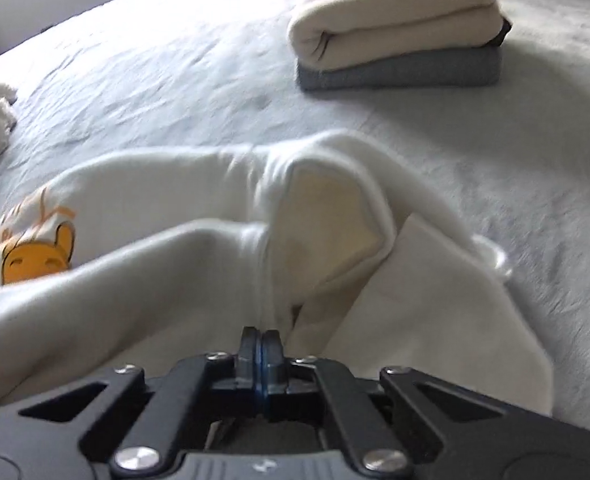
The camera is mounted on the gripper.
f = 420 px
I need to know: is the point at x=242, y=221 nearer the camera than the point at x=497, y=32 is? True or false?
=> true
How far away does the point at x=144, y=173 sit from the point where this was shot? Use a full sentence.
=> The point at x=144, y=173 appears at a camera distance of 178 millimeters.
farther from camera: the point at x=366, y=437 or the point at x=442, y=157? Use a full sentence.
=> Ranking the point at x=366, y=437 and the point at x=442, y=157 by depth, the farther comes out as the point at x=442, y=157.
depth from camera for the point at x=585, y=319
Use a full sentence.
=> The z-distance from the camera to the point at x=585, y=319 is 175 millimeters.
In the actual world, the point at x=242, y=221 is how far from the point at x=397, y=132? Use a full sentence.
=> The direct distance between the point at x=242, y=221 and the point at x=397, y=132 works out to 188 millimeters.
